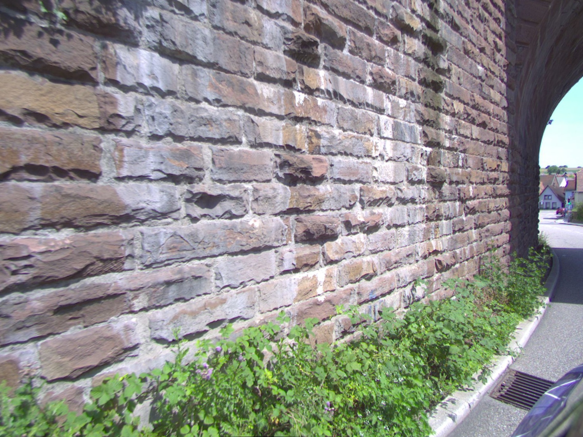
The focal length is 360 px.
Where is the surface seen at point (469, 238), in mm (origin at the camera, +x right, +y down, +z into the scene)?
(2461, 271, 5234)

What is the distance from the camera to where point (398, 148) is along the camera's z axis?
141 inches

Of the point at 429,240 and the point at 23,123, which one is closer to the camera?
the point at 23,123

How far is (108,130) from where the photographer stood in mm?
1554

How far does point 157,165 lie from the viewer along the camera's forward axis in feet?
5.44

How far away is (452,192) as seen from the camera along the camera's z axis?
4576 millimetres

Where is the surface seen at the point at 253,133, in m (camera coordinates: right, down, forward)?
(-0.24, -0.50, 2.21)

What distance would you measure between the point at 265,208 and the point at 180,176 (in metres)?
0.68

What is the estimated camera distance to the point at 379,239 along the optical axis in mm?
3330

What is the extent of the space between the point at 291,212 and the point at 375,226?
3.67ft

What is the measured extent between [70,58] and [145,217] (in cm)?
70

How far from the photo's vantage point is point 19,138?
1295mm

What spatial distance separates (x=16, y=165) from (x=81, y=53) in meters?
0.50

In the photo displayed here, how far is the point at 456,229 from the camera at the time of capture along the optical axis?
190 inches

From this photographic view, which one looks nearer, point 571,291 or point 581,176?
point 571,291

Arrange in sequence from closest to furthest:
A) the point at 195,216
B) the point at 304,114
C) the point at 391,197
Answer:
1. the point at 195,216
2. the point at 304,114
3. the point at 391,197

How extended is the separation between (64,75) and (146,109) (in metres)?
0.34

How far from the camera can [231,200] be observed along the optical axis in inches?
82.2

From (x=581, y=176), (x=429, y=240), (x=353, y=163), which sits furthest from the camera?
(x=581, y=176)

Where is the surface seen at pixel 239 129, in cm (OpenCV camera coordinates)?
(-30, -49, 204)

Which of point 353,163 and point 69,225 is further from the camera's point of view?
point 353,163

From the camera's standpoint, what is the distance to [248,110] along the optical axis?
2.12 metres

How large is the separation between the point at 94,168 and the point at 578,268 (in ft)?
40.5
